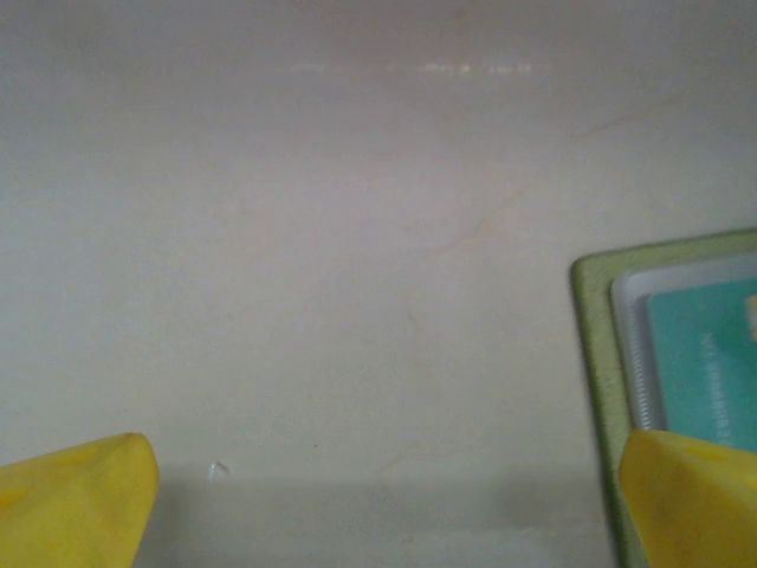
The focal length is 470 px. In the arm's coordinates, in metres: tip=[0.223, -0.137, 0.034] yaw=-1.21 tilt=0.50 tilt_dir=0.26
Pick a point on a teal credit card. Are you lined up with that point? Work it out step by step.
Teal credit card: pixel (703, 326)
Spot straight below the gripper: (381, 428)
Gap right in the picture ~ 0.081 m
Gap up in the picture ~ 0.024 m
Picture right, in the arm's axes = (cos(yaw), sin(yaw)) = (cos(-1.21), sin(-1.21)) = (0.353, -0.936)
Picture up, in the arm's axes = (-sin(yaw), cos(yaw)) = (0.936, 0.353)
Move = gap right * picture right + gap up * picture up = 0.081 * (0.353, -0.936) + 0.024 * (0.936, 0.353) = (0.051, -0.067) m
Goal = tip + move = (0.223, -0.137) + (0.051, -0.067) = (0.274, -0.204) m
Length of the move = sqrt(0.051**2 + (-0.067)**2) = 0.084 m
Lined up (within 0.02 m)? 0.084 >= 0.02, so no
